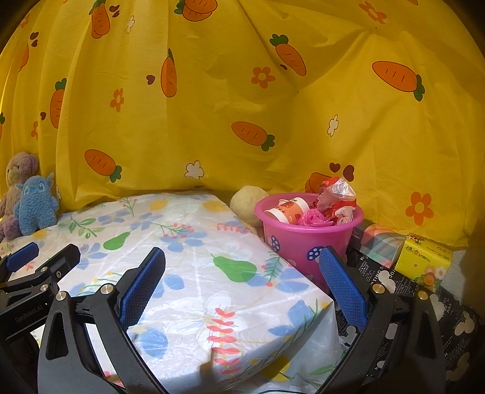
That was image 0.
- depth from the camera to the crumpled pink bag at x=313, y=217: 33.8 cm.
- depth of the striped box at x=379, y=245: 35.9 cm.
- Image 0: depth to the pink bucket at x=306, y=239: 30.3 cm.
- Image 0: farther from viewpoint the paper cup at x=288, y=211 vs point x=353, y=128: Point x=353, y=128.
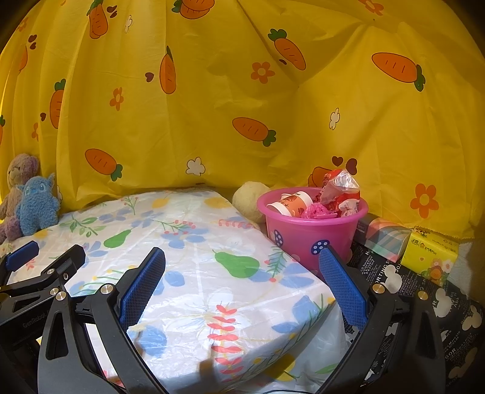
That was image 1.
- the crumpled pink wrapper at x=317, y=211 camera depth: 32.8 cm.
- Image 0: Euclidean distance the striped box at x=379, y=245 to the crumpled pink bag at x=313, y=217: 21.7 cm.
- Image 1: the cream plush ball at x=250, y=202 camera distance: 57.3 cm.
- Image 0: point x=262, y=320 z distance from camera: 21.0 cm.
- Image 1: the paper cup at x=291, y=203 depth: 34.9 cm.
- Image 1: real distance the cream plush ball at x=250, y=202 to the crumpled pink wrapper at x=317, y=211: 27.0 cm.
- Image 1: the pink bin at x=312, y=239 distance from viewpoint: 29.8 cm.
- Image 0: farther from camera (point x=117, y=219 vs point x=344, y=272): Point x=117, y=219.
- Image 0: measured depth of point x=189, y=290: 25.9 cm.
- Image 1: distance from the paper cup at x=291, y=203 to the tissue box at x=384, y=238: 26.3 cm.
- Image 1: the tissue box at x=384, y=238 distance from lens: 34.7 cm.
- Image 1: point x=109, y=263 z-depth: 28.1 cm.
